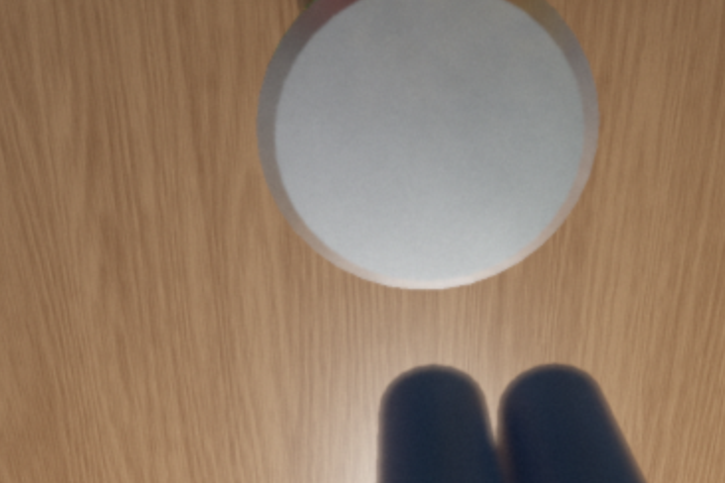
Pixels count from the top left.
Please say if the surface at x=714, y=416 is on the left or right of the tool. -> Right
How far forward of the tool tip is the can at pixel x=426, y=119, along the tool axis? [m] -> 0.066 m
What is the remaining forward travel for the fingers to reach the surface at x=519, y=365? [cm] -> 19.8 cm
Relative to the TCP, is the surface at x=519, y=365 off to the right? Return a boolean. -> True
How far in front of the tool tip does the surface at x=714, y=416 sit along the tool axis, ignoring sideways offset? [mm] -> 202 mm
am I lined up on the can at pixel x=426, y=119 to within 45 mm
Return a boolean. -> True
